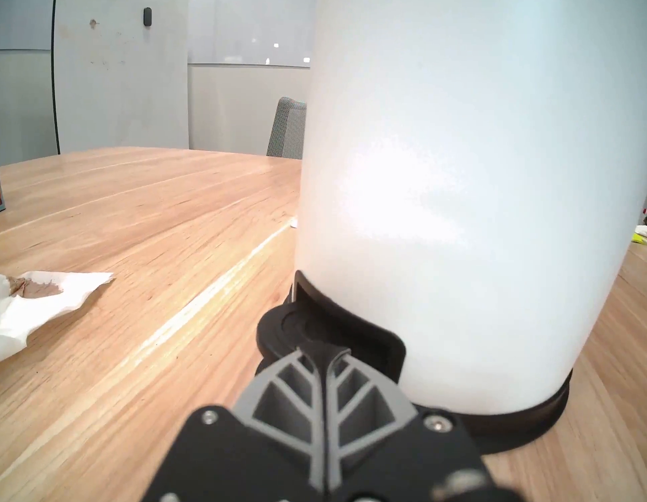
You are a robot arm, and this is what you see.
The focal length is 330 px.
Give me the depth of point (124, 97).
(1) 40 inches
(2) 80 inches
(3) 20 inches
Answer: 2
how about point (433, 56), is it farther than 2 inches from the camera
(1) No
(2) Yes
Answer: 2
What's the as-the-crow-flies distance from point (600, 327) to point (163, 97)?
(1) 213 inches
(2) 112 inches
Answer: 2
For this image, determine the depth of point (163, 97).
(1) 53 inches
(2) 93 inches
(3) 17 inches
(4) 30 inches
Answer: 2
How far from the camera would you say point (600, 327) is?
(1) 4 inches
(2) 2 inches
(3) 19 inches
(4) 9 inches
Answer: 4
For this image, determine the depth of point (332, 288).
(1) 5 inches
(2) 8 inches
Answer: 1
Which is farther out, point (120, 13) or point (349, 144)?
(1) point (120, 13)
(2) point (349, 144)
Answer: 1
